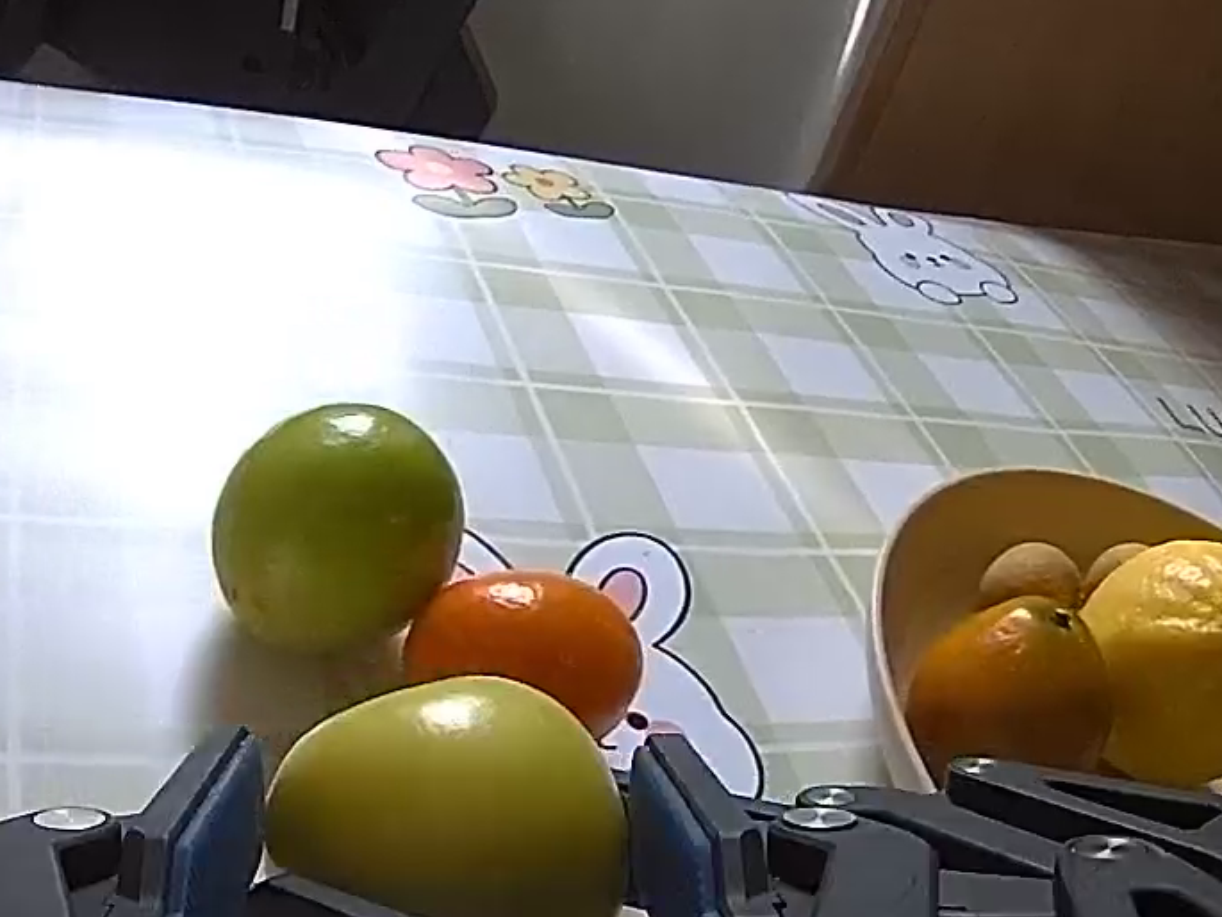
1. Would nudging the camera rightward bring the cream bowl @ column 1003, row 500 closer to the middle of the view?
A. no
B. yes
B
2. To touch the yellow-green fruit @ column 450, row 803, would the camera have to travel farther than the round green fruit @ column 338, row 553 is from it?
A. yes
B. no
B
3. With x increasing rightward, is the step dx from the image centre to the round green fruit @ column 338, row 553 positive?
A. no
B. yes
A
